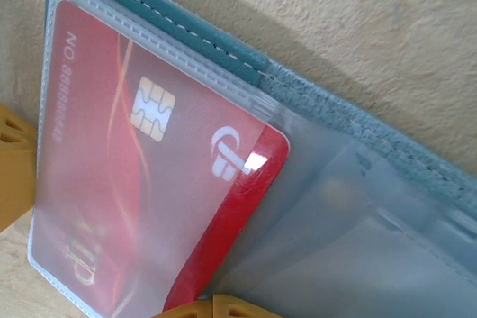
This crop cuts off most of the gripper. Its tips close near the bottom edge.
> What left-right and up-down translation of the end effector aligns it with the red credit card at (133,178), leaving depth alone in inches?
0.7 inches left and 1.5 inches up
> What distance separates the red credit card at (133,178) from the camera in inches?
3.2 inches
